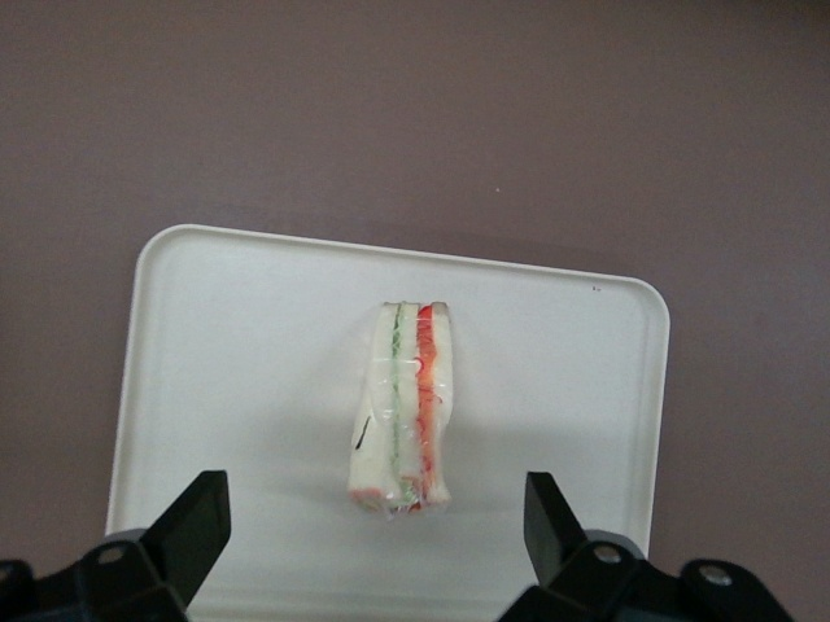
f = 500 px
Q1. Find the sandwich. Give the pixel, then the depth in cm. Not visible? Then just say "n/a".
A1. (405, 406), 28.7 cm

Q2. Which side would I find the tray near (235, 337) on relative to my fingers, left or right? Tell me briefly. Not visible? Then just say "n/a".
A2. The tray near (235, 337) is positioned to the gripper's left.

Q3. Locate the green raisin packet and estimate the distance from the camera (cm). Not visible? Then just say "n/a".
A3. n/a

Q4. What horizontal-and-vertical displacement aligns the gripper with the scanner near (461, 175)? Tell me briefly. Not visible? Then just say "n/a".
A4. n/a

